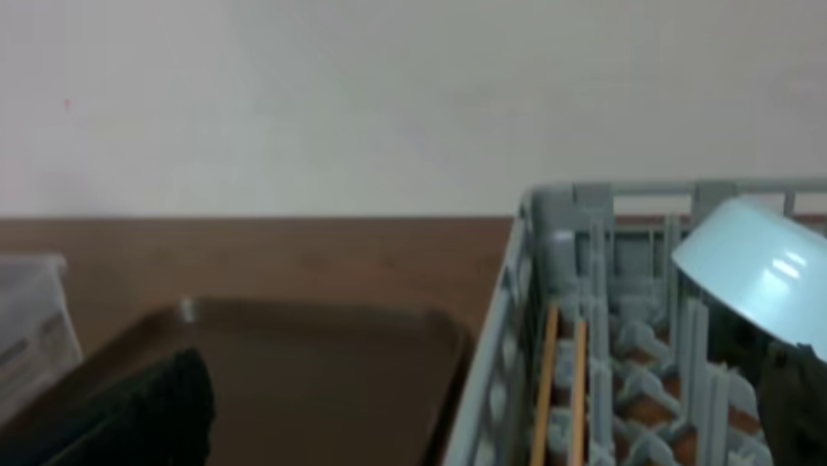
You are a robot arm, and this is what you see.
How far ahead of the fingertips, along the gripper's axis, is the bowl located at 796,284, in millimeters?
145 millimeters.

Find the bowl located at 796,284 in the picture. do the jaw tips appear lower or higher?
Lower.

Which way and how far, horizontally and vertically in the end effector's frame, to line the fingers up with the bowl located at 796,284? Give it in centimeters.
Right 14.8 centimeters / down 7.7 centimeters.

